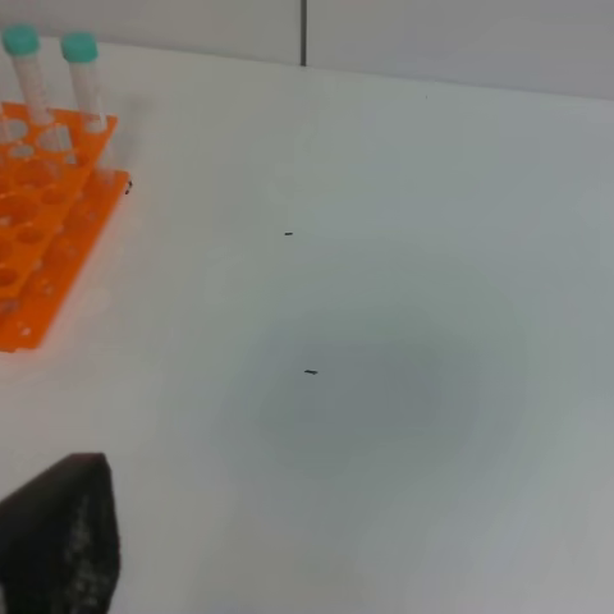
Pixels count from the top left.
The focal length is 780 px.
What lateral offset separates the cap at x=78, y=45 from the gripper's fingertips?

17.3 centimeters to the left

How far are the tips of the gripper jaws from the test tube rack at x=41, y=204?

42.0 centimeters

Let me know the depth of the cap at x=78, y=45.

48.0 centimeters

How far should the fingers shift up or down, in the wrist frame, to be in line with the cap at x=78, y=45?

3.6 centimeters up

